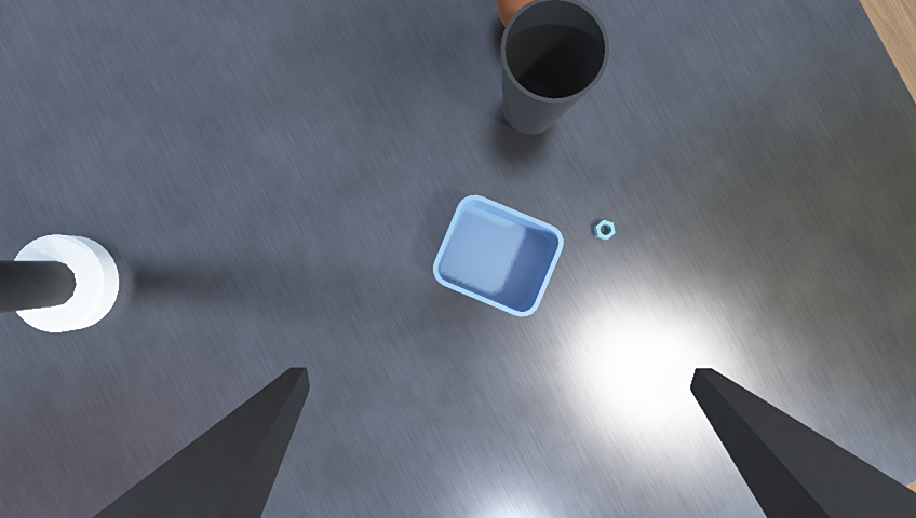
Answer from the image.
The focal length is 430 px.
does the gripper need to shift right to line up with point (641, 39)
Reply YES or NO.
YES
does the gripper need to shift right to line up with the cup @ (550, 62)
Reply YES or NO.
YES
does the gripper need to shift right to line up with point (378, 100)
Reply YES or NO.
NO
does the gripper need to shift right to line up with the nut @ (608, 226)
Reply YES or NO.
YES
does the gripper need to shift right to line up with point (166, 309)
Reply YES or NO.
NO
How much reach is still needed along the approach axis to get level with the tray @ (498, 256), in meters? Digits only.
0.292
